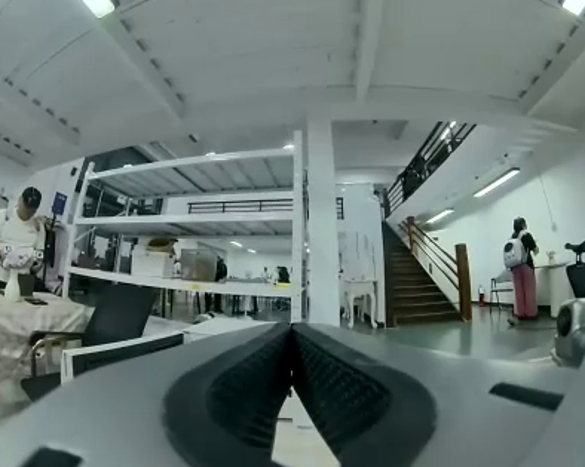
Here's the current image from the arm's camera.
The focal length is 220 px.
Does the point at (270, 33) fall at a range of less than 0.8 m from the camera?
no

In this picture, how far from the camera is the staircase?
~3.90 m

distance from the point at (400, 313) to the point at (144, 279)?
~3.59 m

